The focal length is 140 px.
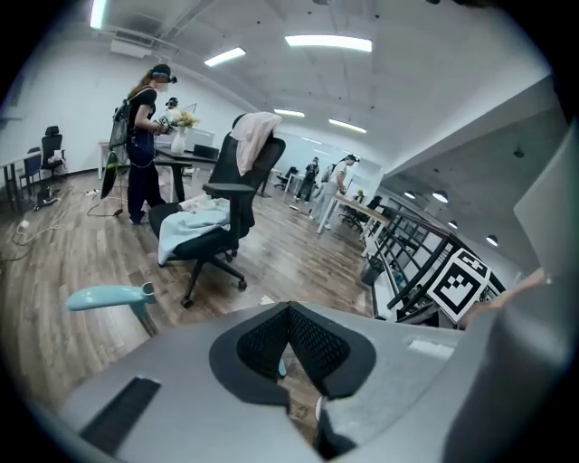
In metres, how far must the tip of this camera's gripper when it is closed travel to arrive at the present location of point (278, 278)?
1.122

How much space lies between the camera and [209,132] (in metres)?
1.109

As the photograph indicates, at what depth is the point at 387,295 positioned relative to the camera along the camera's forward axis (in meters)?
1.324

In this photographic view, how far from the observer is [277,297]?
1.007 metres

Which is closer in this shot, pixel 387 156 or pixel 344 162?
pixel 344 162

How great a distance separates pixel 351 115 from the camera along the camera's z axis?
3.638m

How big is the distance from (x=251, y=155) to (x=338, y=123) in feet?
14.996

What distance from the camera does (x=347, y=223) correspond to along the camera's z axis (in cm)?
410.9

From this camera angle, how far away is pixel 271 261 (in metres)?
1.353

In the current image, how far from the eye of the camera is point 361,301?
1.251 m

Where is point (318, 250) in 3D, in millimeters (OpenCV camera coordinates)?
(444, 219, 1931)

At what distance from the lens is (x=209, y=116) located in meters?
3.180

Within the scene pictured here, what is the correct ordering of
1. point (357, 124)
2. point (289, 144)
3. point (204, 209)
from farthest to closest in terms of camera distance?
1. point (289, 144)
2. point (357, 124)
3. point (204, 209)

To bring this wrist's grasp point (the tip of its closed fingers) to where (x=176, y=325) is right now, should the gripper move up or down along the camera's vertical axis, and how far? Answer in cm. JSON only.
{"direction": "down", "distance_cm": 45.1}

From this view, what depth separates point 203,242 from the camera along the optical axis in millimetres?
570

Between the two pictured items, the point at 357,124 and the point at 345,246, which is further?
the point at 357,124

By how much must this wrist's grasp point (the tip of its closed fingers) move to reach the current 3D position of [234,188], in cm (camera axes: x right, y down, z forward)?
(-21.1, -23.1, 38.1)

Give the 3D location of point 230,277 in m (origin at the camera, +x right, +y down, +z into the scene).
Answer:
(-0.453, 0.334, 1.009)

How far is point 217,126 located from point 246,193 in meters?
5.110

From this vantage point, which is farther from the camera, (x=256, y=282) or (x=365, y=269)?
(x=365, y=269)

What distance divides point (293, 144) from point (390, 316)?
242.71 inches

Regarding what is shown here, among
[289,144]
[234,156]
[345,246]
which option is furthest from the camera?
[289,144]

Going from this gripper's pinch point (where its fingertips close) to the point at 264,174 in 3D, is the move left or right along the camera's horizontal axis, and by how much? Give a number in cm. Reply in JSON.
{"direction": "left", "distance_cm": 14.7}

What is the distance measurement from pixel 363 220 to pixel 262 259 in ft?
11.783

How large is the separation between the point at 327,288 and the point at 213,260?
1.057 metres

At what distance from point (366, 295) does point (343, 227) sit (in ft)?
7.938

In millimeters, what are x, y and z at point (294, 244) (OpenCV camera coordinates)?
(88, 132, 1827)
